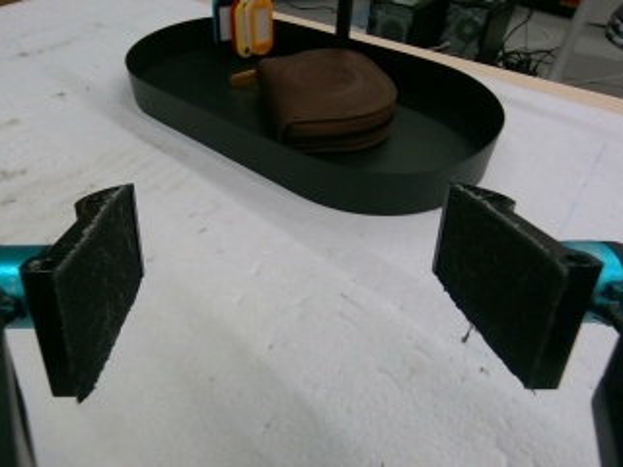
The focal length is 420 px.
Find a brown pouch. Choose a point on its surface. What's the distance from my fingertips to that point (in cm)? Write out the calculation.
Where the fingertips would meet: pixel (288, 257), depth ≈ 11.2 cm
Brown pouch: pixel (328, 92), depth ≈ 28.1 cm
Forward = object depth − fingertip depth = 28.1 − 11.2 = 16.9 cm
Right of the fingertips ≈ 4.0 cm
Down from the fingertips ≈ -10.0 cm
Total distance = √(forward² + right² + down²) = √(16.9² + 4.0² + (-10.0)²) = 20.0 cm
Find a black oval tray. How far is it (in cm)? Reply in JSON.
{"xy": [388, 179], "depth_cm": 21.9}
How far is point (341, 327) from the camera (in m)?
0.185
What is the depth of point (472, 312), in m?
0.101
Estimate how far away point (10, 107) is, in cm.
34.8
